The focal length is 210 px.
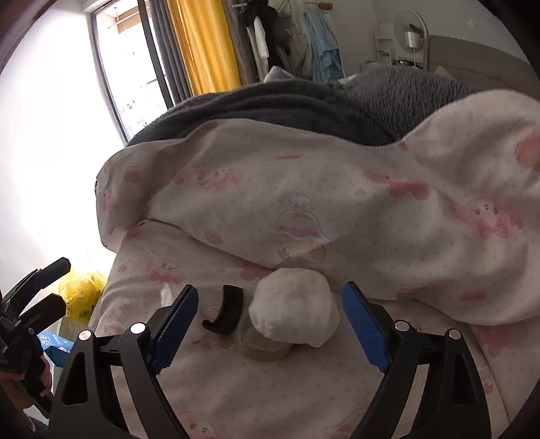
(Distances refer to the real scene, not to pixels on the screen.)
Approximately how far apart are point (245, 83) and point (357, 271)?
6.173 ft

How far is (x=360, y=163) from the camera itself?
0.577ft

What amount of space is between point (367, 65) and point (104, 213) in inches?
97.79

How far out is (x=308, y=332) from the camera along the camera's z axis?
0.393 ft

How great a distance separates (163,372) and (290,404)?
0.371 feet

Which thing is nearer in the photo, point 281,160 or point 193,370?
point 193,370

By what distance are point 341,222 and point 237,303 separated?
0.383ft

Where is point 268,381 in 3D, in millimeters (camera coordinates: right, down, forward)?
(0, 116, 127)

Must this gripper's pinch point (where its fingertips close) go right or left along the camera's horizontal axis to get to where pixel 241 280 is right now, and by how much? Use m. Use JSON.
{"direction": "left", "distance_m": 0.030}

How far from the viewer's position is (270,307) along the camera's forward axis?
0.13 meters

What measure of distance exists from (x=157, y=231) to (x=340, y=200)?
0.920ft

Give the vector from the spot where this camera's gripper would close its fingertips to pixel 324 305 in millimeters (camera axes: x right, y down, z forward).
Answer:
(37, 16, 2)

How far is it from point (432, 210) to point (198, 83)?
6.274 ft

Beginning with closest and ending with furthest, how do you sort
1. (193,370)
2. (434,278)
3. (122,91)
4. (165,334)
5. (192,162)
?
(165,334) < (434,278) < (193,370) < (192,162) < (122,91)

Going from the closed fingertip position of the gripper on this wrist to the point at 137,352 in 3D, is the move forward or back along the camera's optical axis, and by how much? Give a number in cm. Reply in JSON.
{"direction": "back", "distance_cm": 7.5}

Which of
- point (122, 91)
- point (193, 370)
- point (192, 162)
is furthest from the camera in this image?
point (122, 91)

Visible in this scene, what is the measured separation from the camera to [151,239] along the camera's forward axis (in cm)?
29.5

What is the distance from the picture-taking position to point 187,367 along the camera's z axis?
0.14 m

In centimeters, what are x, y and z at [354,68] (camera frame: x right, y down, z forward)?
(91.7, -169.7, 158.9)

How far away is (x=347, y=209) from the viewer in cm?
15.1

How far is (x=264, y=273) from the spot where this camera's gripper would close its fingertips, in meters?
0.09

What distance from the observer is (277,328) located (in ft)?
0.40

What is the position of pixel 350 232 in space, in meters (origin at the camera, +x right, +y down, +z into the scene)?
(0.064, 0.004, 0.153)

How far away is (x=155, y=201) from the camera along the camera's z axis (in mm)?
285

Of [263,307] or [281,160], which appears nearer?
[263,307]

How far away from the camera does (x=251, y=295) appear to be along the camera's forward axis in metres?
0.20
